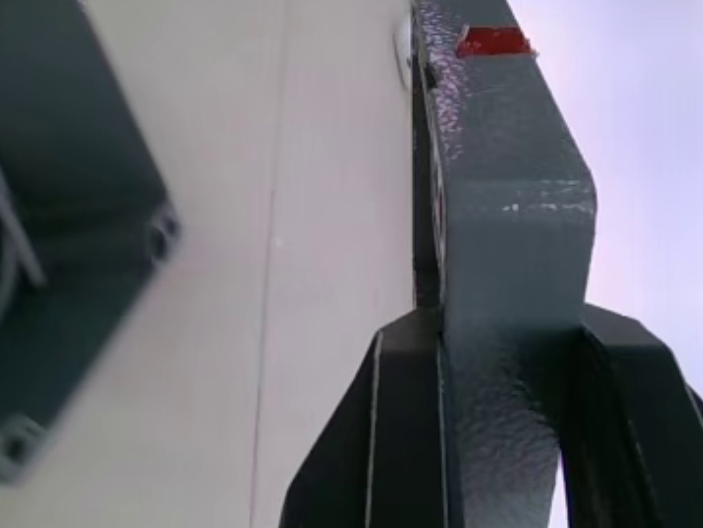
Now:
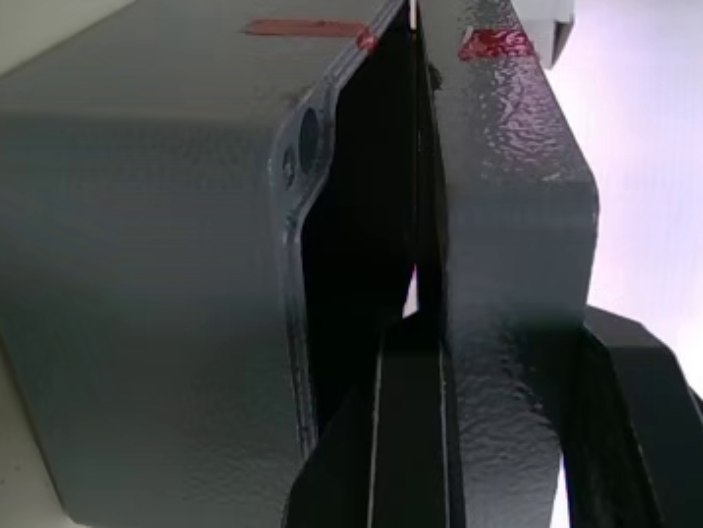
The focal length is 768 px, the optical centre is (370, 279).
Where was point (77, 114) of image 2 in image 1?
out of view
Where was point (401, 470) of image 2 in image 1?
on the gripper
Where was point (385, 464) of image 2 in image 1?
on the gripper
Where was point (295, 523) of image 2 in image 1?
on the gripper
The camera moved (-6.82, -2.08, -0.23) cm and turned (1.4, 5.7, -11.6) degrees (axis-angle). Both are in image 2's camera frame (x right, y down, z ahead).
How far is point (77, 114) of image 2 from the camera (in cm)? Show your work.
Same point in image 1: out of view, so can't triangulate
Depth by eye ≈ 7.9 cm
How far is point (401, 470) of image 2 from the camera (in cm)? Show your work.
Same point in image 1: it moves with the camera, so can't triangulate
Depth by eye ≈ 6.5 cm
